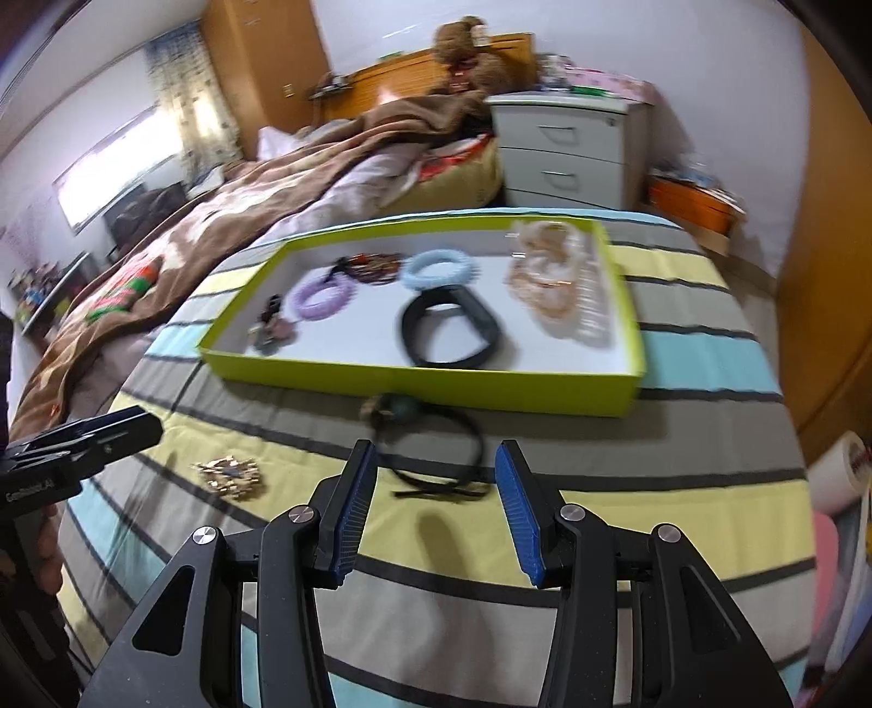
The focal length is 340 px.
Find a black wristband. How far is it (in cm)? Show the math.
Pixel: (458, 295)
Edges: (400, 327), (499, 327)
Size in the image = 499 − 400 = 99 px
Real size ≈ 5.7 cm
Distance = focal length × real size ÷ size in the image = 340 × 5.7 ÷ 99 = 19.6 cm
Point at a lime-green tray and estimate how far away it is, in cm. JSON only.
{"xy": [537, 391], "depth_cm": 14.2}
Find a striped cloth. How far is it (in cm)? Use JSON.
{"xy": [437, 620], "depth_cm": 10.4}
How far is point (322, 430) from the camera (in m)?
0.176
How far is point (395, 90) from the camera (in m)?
1.294
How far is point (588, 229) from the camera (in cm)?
21.7
